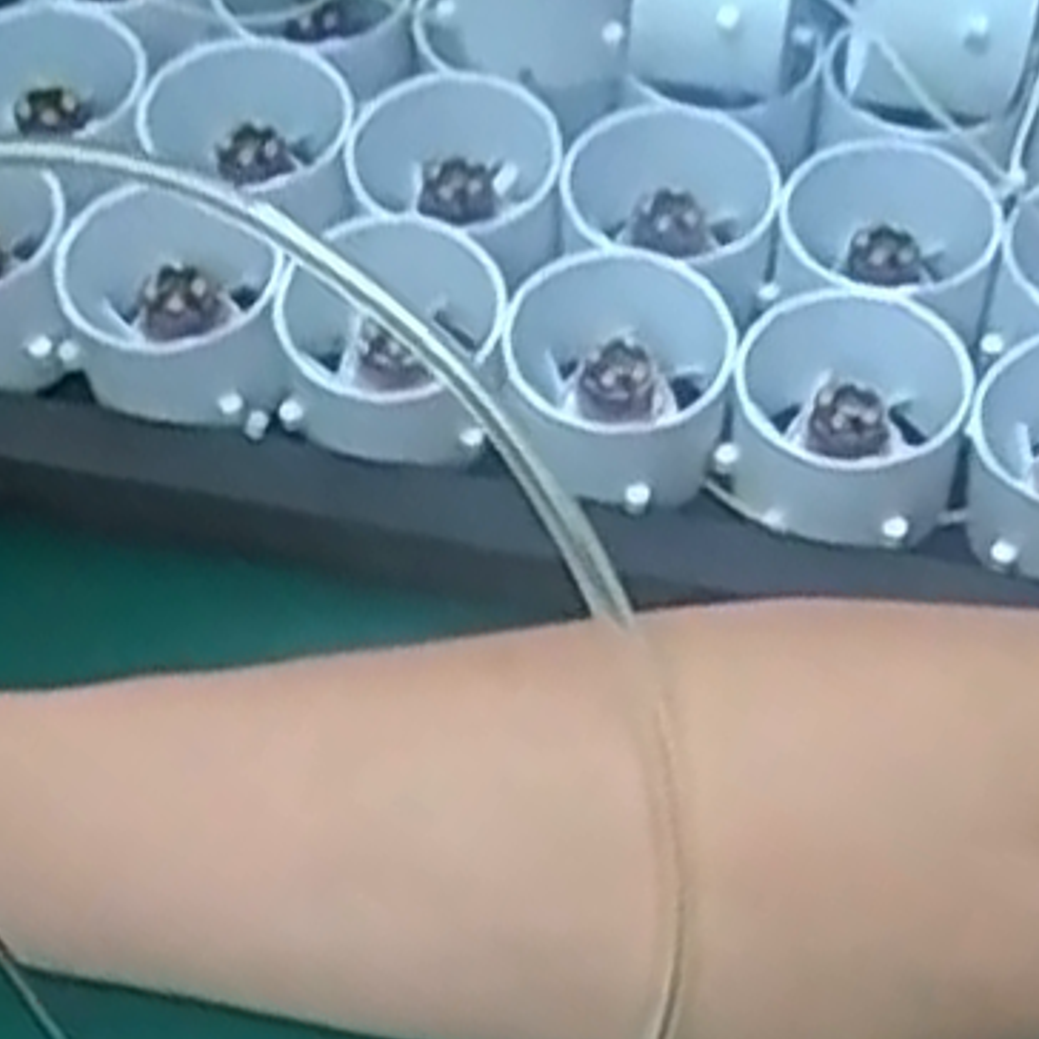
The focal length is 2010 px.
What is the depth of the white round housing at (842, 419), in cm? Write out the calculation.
Endpoints: (882, 292), (823, 544)
Physical span ≈ 5.6 cm
Span in pixels = √((882 - 823)² + (544 - 292)²) = 259 px
Distance from the camera = focal length × physical span / span in pixels = 2010 × 5.6 / 259 = 43.5 cm
